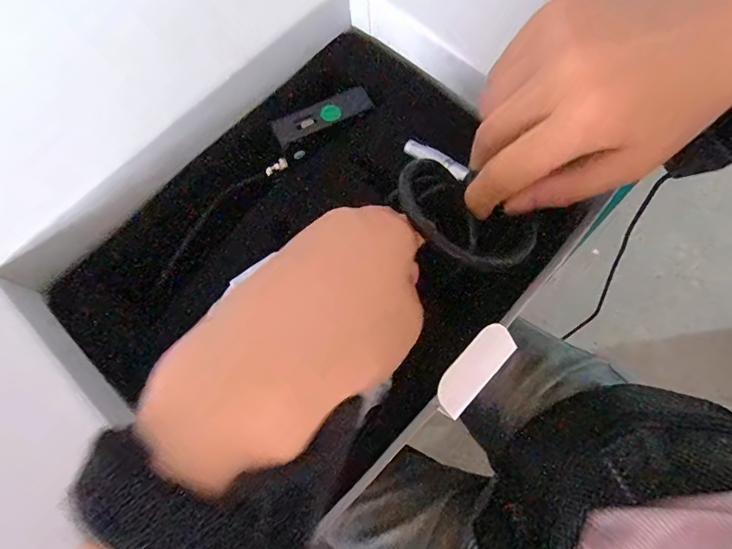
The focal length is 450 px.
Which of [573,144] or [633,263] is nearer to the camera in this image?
[573,144]

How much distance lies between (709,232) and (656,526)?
107.4 centimetres

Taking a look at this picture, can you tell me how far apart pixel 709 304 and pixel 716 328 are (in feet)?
0.197

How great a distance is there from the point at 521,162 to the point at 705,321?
1.178 metres

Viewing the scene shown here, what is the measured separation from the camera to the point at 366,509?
19.52 inches

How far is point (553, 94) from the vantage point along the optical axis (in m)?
0.179

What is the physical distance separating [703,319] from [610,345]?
0.252 meters

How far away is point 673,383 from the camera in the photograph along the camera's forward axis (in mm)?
1018

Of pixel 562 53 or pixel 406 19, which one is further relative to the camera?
pixel 406 19

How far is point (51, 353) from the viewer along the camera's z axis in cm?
21.8

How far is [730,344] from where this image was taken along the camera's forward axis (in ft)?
3.452

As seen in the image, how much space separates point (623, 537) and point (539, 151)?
31.1cm

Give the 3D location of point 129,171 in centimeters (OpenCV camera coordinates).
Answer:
(-13.9, -6.1, 26.3)

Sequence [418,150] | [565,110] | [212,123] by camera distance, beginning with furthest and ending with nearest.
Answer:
[212,123] > [418,150] > [565,110]

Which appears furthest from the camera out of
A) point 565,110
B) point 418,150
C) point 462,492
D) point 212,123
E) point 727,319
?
point 727,319

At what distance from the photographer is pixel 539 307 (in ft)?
3.579

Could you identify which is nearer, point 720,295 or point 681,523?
point 681,523

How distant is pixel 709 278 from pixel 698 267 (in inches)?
1.43

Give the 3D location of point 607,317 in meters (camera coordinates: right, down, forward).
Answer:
(0.574, 0.103, 1.064)

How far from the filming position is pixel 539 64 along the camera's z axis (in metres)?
0.182

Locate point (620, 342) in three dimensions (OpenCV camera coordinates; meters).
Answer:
(0.595, 0.159, 1.048)

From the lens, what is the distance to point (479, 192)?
0.684 ft

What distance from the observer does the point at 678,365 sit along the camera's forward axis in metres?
1.040
